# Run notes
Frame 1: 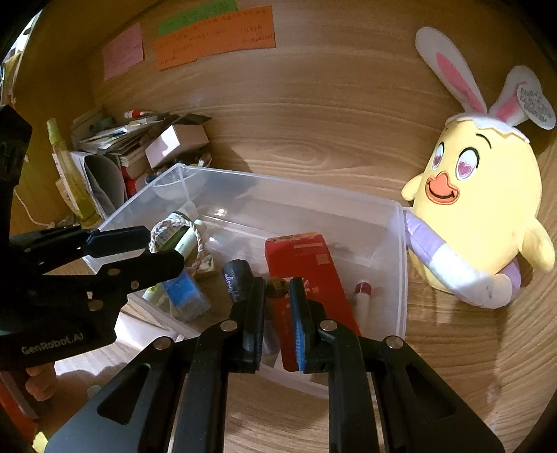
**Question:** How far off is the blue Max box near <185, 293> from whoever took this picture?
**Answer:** 16.2 cm

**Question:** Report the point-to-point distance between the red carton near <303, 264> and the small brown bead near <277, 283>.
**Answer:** 5.4 cm

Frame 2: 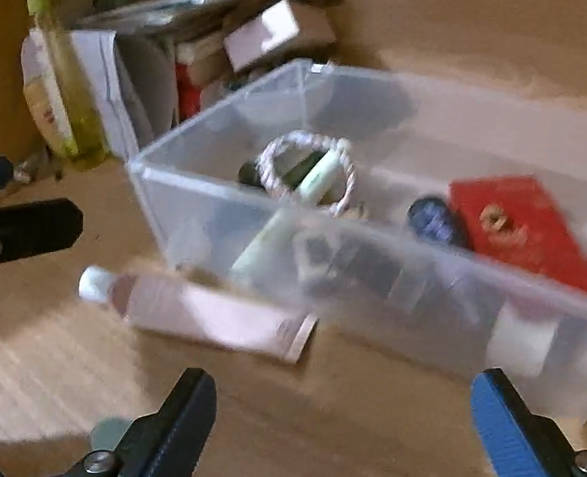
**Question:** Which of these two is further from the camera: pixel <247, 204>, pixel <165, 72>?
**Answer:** Pixel <165, 72>

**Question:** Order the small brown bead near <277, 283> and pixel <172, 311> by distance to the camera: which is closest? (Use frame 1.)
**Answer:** The small brown bead near <277, 283>

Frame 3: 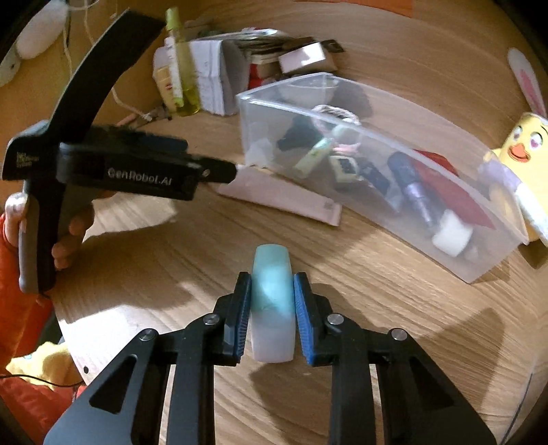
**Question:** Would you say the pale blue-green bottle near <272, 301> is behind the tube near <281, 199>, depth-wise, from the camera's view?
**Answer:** No

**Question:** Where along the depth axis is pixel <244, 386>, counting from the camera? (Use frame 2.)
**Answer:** 19.2 cm

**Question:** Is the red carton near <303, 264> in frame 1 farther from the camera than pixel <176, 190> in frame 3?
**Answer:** Yes

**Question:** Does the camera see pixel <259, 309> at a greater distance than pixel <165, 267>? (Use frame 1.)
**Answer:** No

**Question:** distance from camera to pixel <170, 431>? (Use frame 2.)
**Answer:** 8.0 cm

